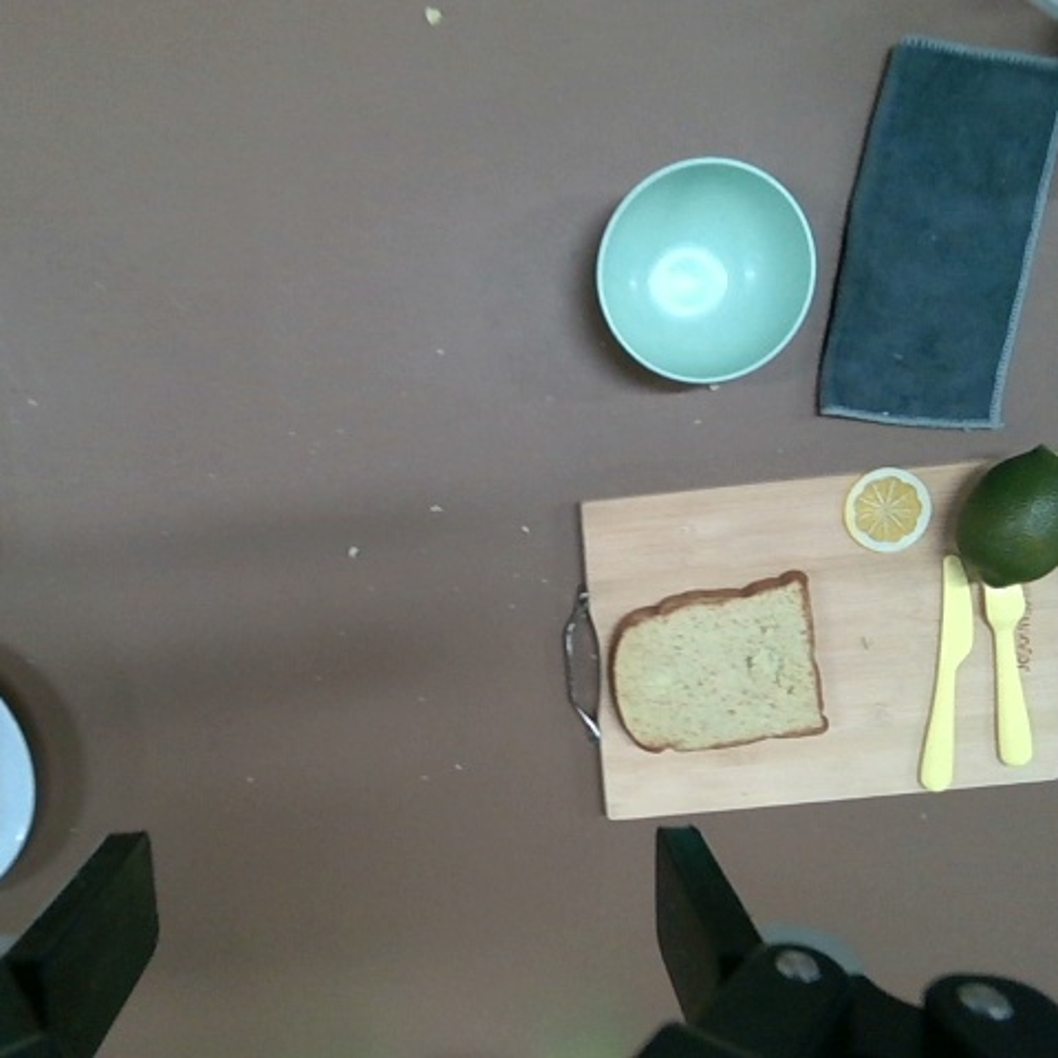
* **width across the slice at (715,671):** 14 centimetres.
* **spatial distance the slice at (715,671) to the cutting board at (715,538):** 9 centimetres.
